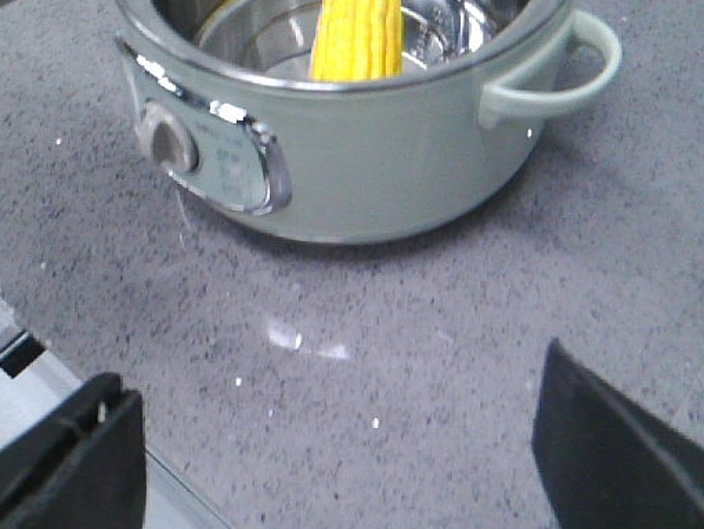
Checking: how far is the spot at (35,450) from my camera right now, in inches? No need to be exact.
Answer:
Maybe 3 in.
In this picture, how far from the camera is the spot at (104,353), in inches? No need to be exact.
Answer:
14 in.
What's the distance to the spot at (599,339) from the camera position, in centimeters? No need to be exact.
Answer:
The spot at (599,339) sits about 36 cm away.
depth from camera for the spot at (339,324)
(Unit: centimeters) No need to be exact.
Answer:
I'd say 37 cm.
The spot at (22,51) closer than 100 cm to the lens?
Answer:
yes
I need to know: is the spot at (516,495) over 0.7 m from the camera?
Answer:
no
